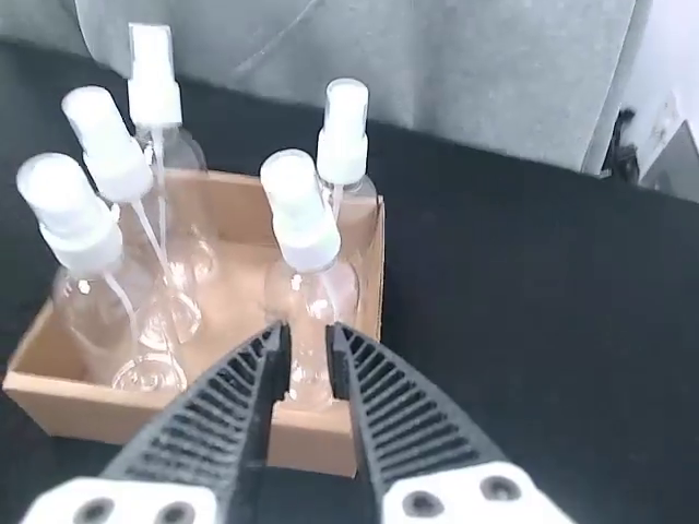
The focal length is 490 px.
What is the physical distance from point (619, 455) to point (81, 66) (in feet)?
1.681

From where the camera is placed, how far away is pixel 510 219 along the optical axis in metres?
0.361

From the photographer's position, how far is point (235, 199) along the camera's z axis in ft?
1.034

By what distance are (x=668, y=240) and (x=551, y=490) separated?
8.51 inches

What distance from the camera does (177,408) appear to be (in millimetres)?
95

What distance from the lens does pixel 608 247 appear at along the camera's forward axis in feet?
1.144

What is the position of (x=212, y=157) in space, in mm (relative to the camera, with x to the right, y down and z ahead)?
(-102, -77, 385)

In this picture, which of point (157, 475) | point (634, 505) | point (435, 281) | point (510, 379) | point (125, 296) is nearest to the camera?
point (157, 475)

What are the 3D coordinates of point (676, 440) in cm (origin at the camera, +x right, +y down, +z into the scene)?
(17.4, 9.6, 25.9)

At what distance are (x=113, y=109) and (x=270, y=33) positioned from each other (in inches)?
10.63

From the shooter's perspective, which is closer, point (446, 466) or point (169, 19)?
point (446, 466)

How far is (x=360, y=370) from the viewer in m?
0.110

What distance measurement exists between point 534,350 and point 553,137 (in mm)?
238

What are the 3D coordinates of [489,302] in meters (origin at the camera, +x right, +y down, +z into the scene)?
(0.091, 0.029, 0.310)

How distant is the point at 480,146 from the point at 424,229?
0.143 m

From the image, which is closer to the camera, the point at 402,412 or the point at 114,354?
the point at 402,412

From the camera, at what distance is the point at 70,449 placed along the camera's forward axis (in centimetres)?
23.9

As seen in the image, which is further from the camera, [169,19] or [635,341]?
[169,19]

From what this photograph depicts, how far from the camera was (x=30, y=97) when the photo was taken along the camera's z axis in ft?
1.375

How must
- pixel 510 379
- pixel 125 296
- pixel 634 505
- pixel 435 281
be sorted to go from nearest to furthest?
pixel 125 296 → pixel 634 505 → pixel 510 379 → pixel 435 281

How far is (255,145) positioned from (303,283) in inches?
9.37

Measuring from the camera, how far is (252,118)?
422 mm

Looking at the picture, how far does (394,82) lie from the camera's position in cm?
43.1
